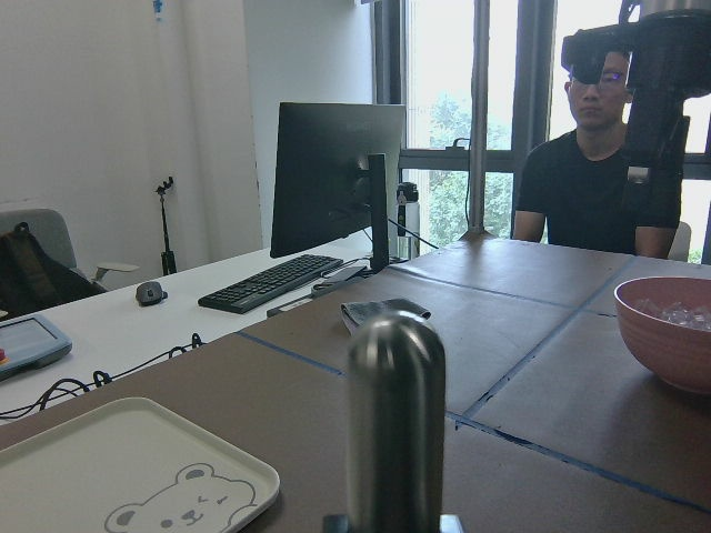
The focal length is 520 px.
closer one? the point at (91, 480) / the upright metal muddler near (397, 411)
the upright metal muddler near (397, 411)
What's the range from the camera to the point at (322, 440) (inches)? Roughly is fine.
21 inches
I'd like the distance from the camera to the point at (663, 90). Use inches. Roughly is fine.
18 inches
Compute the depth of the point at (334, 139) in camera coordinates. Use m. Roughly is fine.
1.15 metres
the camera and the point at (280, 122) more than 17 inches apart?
yes
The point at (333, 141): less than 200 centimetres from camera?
yes
